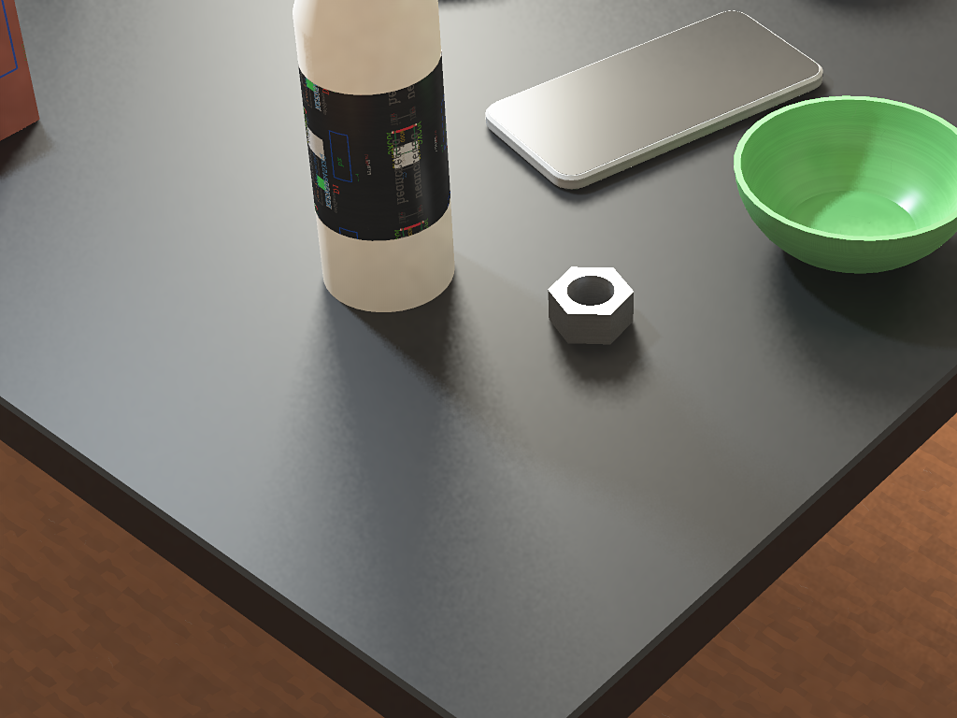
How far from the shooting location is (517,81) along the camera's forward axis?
106.9cm

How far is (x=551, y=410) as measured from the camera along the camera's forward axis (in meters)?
0.881

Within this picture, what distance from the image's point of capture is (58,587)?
1.925 meters

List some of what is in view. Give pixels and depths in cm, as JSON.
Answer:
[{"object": "phone", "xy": [651, 98], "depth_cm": 103.8}, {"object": "nut", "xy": [591, 305], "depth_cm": 93.2}]

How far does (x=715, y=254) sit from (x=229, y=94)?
0.275 m

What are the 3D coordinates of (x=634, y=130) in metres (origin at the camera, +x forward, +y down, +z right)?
(1.018, -0.110, 0.075)

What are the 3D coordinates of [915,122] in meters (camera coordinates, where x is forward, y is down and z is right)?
(0.968, -0.109, 0.200)

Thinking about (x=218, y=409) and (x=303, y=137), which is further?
(x=303, y=137)

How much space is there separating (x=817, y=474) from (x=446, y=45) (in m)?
0.361

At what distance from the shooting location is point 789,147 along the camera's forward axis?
3.205 ft

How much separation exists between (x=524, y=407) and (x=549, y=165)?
0.162 m

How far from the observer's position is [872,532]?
6.347 feet

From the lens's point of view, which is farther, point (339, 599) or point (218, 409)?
point (218, 409)

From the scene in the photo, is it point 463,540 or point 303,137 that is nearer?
point 463,540

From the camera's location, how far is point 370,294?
92.9 cm

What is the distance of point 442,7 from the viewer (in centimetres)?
112.6

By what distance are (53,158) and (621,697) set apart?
0.428 metres

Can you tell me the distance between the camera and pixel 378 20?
841 millimetres
